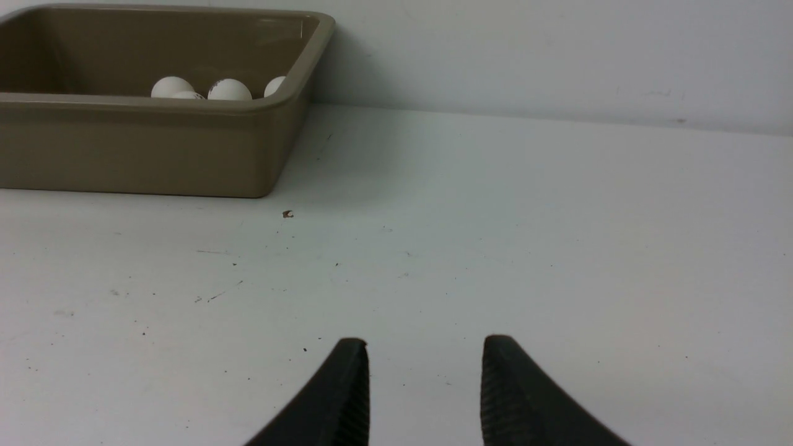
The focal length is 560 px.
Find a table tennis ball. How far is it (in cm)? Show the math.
Pixel: (230, 90)
Endpoints: (210, 89), (248, 89)
Apparent size = 248 - 210 = 38 px
Physical size ≈ 3.3 cm
Distance = focal length · physical size / apparent size = 560 · 3.3 / 38 = 48.6 cm
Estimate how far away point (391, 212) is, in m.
0.428
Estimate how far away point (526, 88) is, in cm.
56.0
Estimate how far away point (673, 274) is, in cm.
36.8
